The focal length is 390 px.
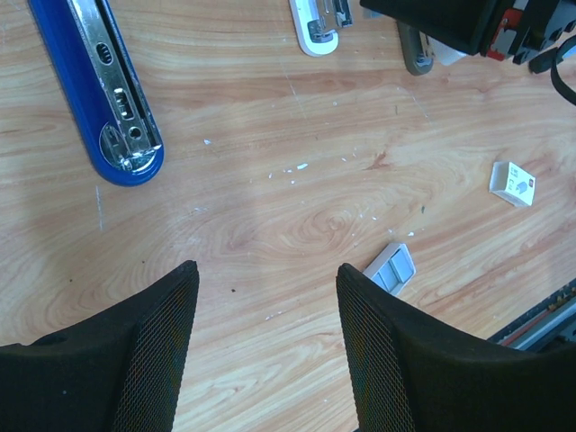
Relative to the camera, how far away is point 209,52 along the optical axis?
0.743 ft

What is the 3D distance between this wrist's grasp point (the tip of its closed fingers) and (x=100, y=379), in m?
0.09

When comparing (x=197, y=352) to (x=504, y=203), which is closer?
(x=197, y=352)

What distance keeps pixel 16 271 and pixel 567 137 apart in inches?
22.91

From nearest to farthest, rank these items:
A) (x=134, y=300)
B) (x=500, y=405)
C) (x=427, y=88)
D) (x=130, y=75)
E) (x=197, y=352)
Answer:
(x=500, y=405), (x=134, y=300), (x=130, y=75), (x=197, y=352), (x=427, y=88)

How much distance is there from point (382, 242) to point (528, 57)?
0.559 feet

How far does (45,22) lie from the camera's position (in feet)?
0.57

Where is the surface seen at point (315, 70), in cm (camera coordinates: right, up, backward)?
(1.8, 10.1, -27.1)

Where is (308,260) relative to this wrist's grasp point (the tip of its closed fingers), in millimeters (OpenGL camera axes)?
(22, -11, -125)

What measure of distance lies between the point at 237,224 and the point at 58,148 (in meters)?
0.11

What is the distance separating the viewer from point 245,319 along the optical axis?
0.812 ft

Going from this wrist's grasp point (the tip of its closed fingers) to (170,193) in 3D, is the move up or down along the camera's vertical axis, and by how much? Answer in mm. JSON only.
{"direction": "up", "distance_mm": 33}

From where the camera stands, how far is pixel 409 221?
13.09 inches

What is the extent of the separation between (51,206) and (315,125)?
172 millimetres

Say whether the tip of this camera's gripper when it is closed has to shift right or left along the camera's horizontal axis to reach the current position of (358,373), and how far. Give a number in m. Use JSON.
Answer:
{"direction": "right", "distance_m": 0.029}

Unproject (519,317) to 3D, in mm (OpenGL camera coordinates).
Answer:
(259, -114, -445)

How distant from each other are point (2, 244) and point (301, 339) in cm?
19.0

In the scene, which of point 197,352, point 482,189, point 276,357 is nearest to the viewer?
point 197,352

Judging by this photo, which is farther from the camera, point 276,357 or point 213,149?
point 276,357

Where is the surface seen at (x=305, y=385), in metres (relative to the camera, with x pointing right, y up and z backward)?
(0.012, -0.122, -0.277)

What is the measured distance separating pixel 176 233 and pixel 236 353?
0.09 metres

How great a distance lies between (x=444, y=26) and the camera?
7.34 inches

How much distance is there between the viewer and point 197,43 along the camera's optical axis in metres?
0.22

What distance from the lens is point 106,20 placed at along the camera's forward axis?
0.17m

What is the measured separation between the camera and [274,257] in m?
0.26

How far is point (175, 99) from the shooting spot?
0.22m

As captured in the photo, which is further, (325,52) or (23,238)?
(325,52)
